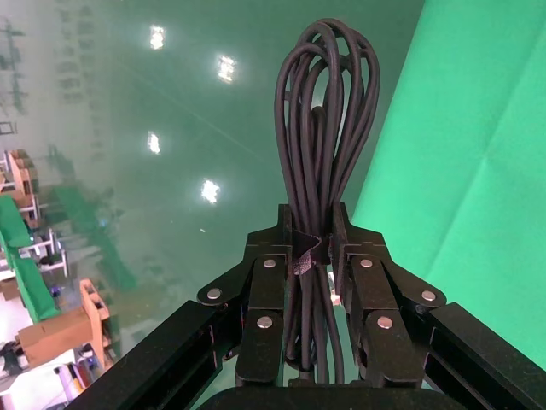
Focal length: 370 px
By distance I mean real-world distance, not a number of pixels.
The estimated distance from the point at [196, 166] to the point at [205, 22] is twenty-seven centimetres.
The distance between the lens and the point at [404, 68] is thirty-nine centimetres.
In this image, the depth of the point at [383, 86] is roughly forty-one centimetres.
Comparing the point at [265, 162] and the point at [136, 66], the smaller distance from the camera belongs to the point at [265, 162].
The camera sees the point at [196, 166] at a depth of seventy-six centimetres.
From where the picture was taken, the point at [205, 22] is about sixty-two centimetres away.
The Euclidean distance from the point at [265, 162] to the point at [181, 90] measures twenty-six centimetres.
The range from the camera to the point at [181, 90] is seventy-three centimetres.
